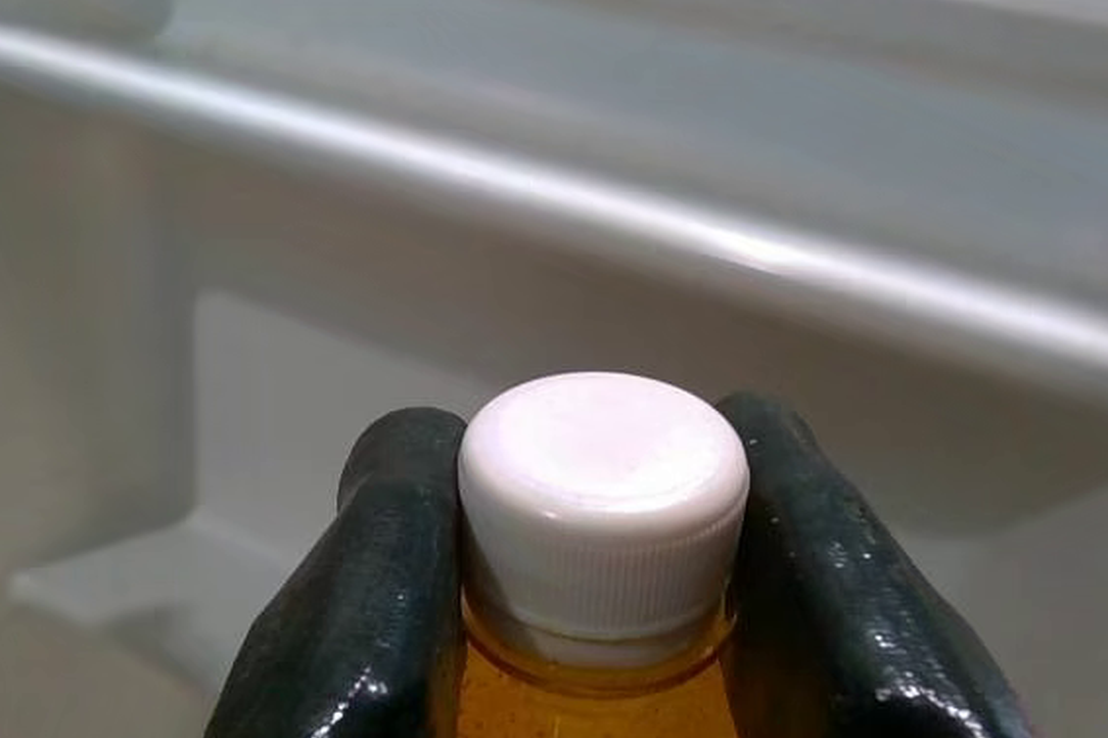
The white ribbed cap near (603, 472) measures 0.025 m across.
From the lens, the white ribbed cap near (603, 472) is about 0.073 m away.
